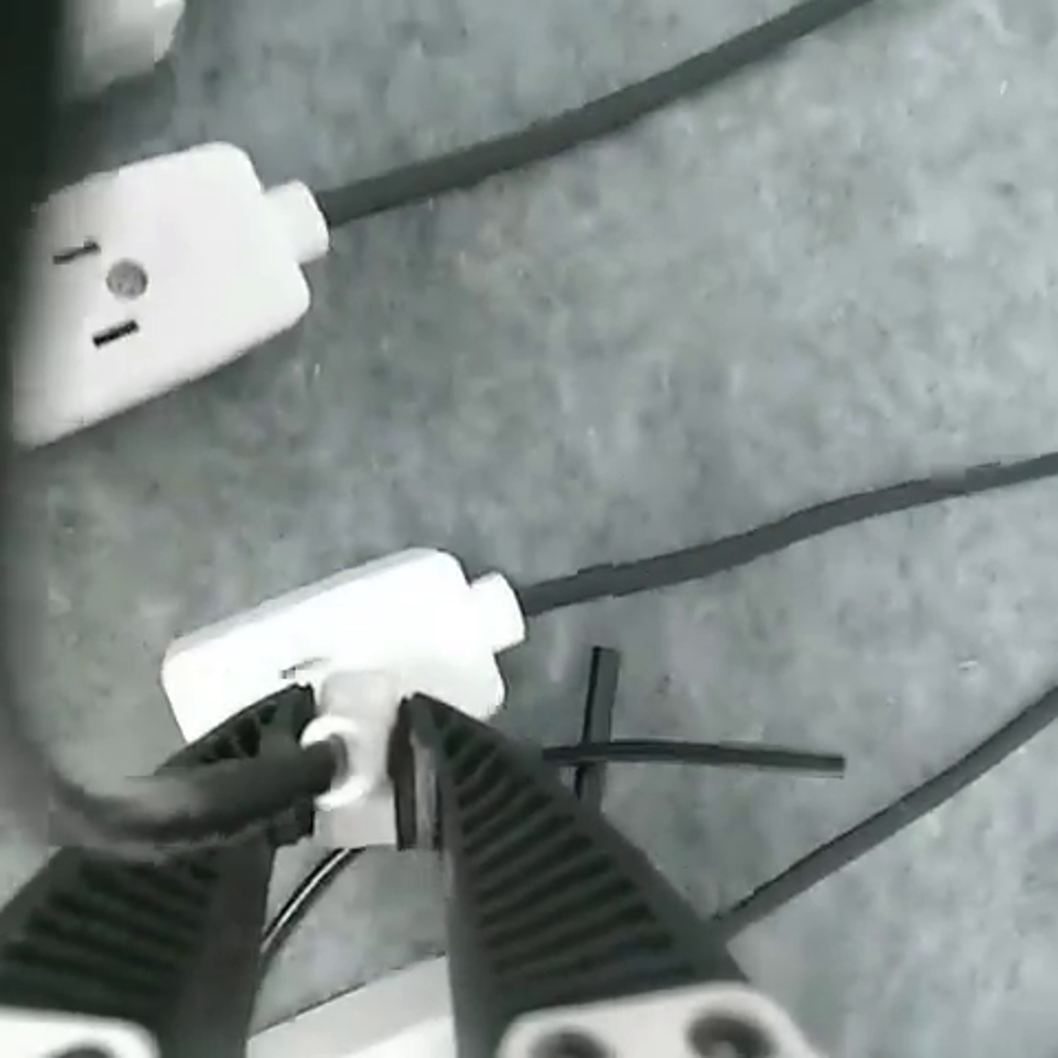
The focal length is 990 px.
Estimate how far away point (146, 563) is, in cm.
16.4
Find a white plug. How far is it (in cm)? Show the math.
Position in the image: (164, 274)
Edge pixels: (102, 175), (193, 378)
Size in the image = √((193 - 102)² + (378 - 175)²) = 222 px
Actual size ≈ 3.1 cm
Depth = focal length × actual size / size in the image = 990 × 3.1 / 222 = 13.8 cm
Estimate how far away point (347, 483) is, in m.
0.17
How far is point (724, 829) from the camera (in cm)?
19.2
